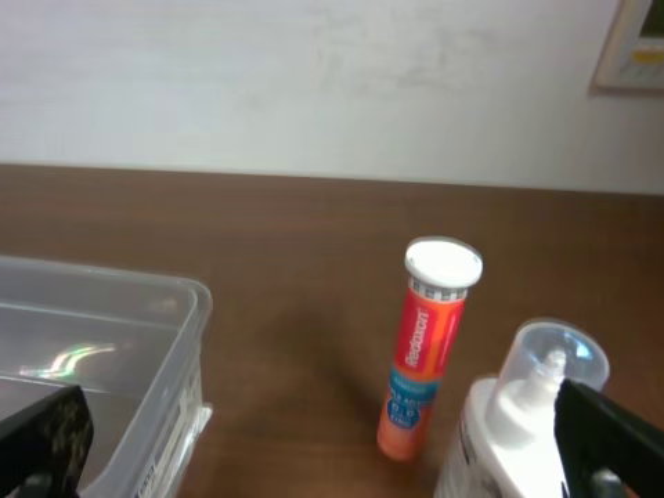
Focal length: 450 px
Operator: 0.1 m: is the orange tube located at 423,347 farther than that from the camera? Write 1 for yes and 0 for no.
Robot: 1
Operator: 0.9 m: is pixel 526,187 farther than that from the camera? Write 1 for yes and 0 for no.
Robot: 0
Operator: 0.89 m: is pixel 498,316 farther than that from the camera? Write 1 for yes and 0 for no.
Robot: 0
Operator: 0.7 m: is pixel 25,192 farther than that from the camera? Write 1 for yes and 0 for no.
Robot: 0
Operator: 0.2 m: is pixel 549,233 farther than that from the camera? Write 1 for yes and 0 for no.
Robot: 1
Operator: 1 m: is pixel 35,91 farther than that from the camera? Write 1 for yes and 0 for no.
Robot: 0
